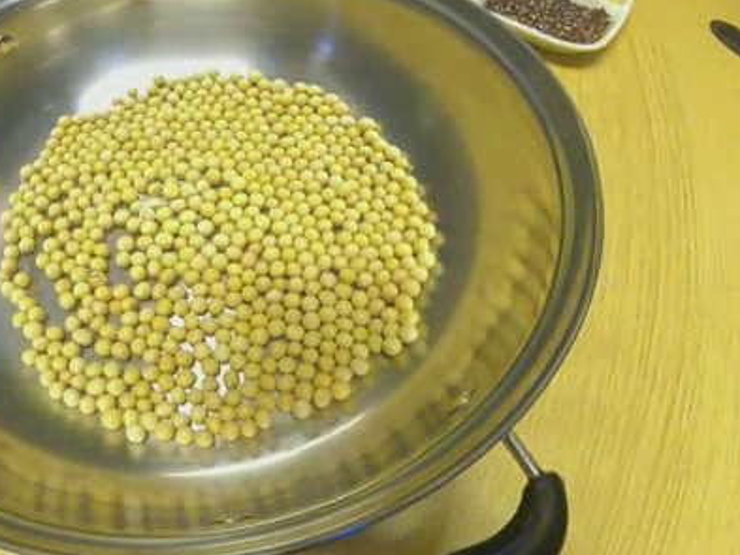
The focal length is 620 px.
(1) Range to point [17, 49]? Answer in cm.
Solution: 20.5 centimetres, roughly.
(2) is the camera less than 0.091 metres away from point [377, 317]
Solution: no
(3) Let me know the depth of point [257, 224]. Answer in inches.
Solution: Approximately 8.3 inches.
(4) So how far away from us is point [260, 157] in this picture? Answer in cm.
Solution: About 22.6 centimetres from the camera.
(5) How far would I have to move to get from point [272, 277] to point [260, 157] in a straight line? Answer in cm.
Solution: It comes to 5.8 centimetres.
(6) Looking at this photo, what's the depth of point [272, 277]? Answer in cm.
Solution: Approximately 20.2 centimetres.
